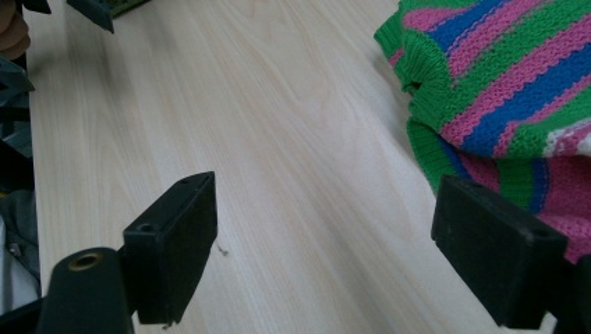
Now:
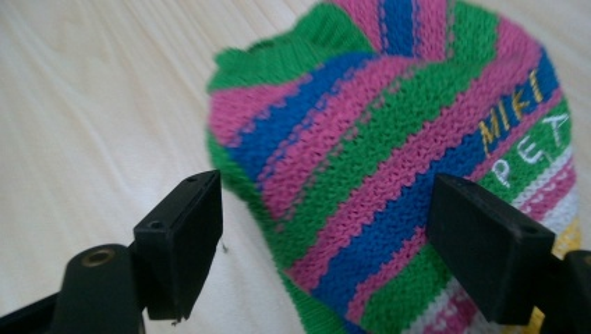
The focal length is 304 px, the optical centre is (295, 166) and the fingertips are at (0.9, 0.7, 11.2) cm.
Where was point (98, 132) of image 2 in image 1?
[276, 66]
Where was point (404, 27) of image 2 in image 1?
out of view
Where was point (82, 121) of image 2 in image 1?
[265, 59]
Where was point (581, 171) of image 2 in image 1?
out of view
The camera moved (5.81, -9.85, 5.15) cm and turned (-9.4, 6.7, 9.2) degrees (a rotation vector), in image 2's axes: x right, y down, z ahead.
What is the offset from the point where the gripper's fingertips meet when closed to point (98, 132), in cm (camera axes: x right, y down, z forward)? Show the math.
In image 1: (276, 66)
Lens distortion: small
With the camera's turn undone = (276, 66) rotated by (9.4, -6.7, -9.2) degrees = (216, 13)
Parallax in y = 13 − 132 = -119 px
Pixels from centre = 13 − 166 = -153 px
Depth = (focal length × move down − pixels from centre × move ahead) / parallax = (304 × (-9.85) − (-153) × 5.15) / (-119) = (-2994.4 − (-787.95)) / (-119) = -2206.45 / (-119) = 18.5 cm
Right of the camera = (x − centre x) × depth / focal length = (98 − 295) × 18.5 / 304 = -12.0 cm
Down from the camera = (y − centre y) × depth / focal length = (132 − 166) × 18.5 / 304 = -2.1 cm
Offset = (right, down, depth) − fingertips = (-12.0, -2.1, 18.5) − (0.9, 0.7, 11.2) = (-12.9, -2.8, 7.3) cm
Between the fingers? no
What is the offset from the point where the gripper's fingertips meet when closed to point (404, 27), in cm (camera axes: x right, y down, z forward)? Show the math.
In image 1: out of view, so can't triangulate
Depth ≈ 13.3 cm
Right of the camera = (x − centre x) × depth / focal length = (404 − 295) × 13.3 / 304 = 4.8 cm
Down from the camera = (y − centre y) × depth / focal length = (27 − 166) × 13.3 / 304 = -6.1 cm
Offset = (right, down, depth) − fingertips = (4.8, -6.1, 13.3) − (0.9, 0.7, 11.2) = (3.9, -6.8, 2.1) cm
Between the fingers? no
